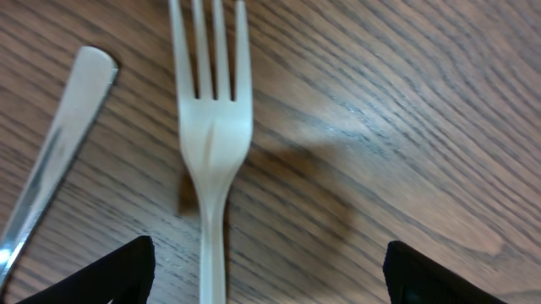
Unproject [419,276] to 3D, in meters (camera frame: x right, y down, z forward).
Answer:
(0.040, 0.034, 0.074)

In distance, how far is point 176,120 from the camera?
0.10 meters

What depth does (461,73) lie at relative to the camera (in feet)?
0.34

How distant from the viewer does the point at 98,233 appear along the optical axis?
0.368ft

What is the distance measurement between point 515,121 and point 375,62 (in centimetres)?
6.3

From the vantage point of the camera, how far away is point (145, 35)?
0.316 feet

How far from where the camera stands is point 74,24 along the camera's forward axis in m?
0.10

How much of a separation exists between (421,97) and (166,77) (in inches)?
3.79

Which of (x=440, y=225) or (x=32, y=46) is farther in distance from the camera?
(x=440, y=225)

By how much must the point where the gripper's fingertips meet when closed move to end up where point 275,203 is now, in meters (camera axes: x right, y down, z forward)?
(0.002, -0.013, 0.017)

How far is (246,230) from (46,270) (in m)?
0.09

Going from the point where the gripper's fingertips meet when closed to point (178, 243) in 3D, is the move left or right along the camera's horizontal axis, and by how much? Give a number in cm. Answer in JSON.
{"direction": "left", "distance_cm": 3.8}

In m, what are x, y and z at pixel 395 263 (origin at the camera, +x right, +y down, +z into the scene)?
(0.040, 0.036, 0.088)

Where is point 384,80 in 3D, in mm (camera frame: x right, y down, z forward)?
(42, -27, 103)

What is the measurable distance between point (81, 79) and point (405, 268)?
4.95 inches

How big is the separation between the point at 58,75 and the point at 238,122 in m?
0.07

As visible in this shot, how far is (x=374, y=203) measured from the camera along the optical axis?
11.4 centimetres

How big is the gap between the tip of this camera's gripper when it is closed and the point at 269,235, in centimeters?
2.0

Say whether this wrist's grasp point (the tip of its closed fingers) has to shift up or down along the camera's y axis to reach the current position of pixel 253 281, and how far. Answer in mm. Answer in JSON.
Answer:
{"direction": "down", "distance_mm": 23}

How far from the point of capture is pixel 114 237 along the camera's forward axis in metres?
0.11

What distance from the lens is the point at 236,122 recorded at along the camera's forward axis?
0.340 ft

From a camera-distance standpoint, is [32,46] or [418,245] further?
[418,245]

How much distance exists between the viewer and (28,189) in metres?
0.11
